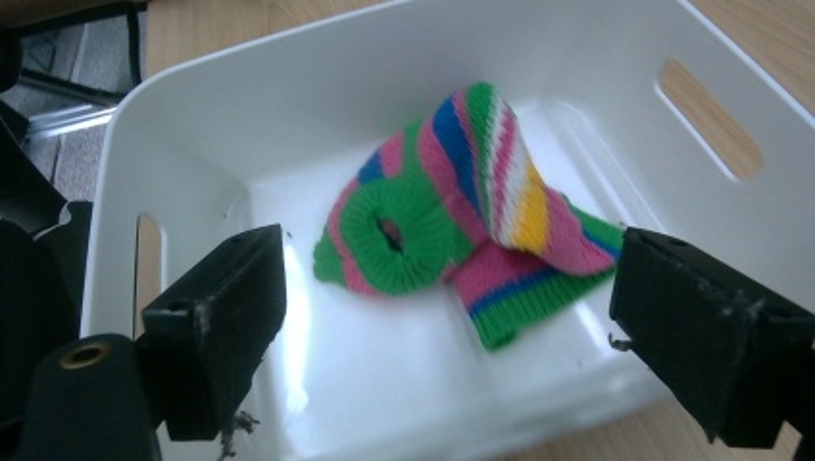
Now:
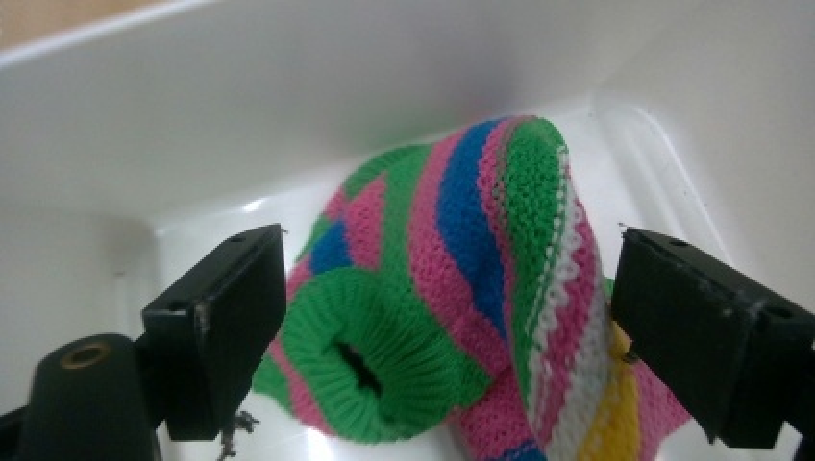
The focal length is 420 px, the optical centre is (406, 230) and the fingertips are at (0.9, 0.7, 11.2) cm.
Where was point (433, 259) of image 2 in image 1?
[434, 155]
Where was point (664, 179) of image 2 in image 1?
[589, 146]
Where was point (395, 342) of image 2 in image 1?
[411, 207]
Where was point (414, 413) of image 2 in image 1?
[427, 258]
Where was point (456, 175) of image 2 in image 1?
[444, 112]
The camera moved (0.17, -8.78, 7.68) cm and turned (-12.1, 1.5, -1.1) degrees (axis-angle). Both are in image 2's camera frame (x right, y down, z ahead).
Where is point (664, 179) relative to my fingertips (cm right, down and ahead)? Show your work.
In image 1: (589, 146)
Lens distortion: small
Without the rotation = (589, 146) rotated by (12.1, -1.5, 1.1) degrees = (590, 54)
Disparity in y = 54 - 179 = -125 px
Pixels from centre = 54 - 230 = -176 px
Depth = (focal length * move down - pixels from centre * move ahead) / disparity = (420 * (-8.78) - (-176) * 7.68) / (-125) = (-3687.6 - (-1351.68)) / (-125) = -2335.92 / (-125) = 18.7 cm
Right of the camera = (x - centre x) * depth / focal length = (664 - 406) * 18.7 / 420 = 11.5 cm
Down from the camera = (y - centre y) * depth / focal length = (179 - 230) * 18.7 / 420 = -2.3 cm
Offset = (right, down, depth) - fingertips = (11.5, -2.3, 18.7) - (0.9, 0.7, 11.2) = (10.6, -3.0, 7.5) cm
Would the fingertips close on that exact spot? no
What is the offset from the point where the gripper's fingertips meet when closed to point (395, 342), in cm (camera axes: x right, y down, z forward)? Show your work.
In image 1: (411, 207)
Lens distortion: small
Without the rotation = (411, 207) rotated by (12.1, -1.5, 1.1) degrees = (401, 116)
Disparity in y = 116 - 342 = -226 px
Pixels from centre = 116 - 230 = -114 px
Depth = (focal length * move down - pixels from centre * move ahead) / disparity = (420 * (-8.78) - (-114) * 7.68) / (-226) = (-3687.6 - (-875.52)) / (-226) = -2812.08 / (-226) = 12.4 cm
Right of the camera = (x - centre x) * depth / focal length = (395 - 406) * 12.4 / 420 = -0.3 cm
Down from the camera = (y - centre y) * depth / focal length = (342 - 230) * 12.4 / 420 = 3.3 cm
Offset = (right, down, depth) - fingertips = (-0.3, 3.3, 12.4) - (0.9, 0.7, 11.2) = (-1.2, 2.6, 1.2) cm
Would the fingertips close on that exact spot? no
